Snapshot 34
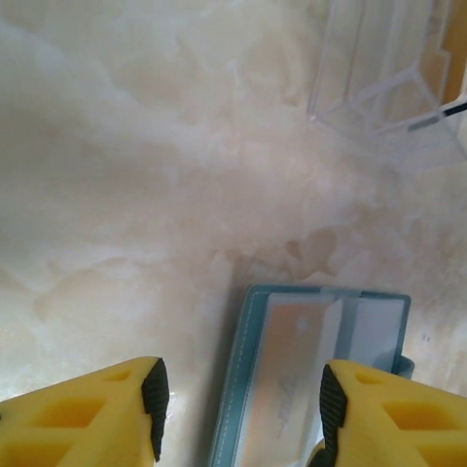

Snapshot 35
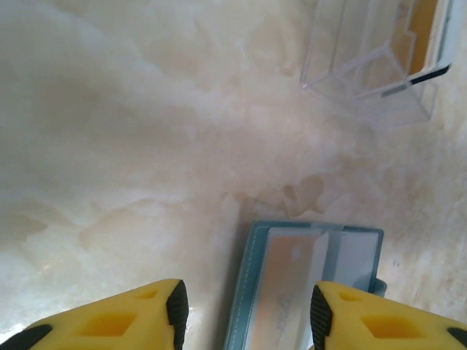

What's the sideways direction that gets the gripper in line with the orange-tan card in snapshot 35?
Right.
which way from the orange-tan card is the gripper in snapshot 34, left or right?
Left.
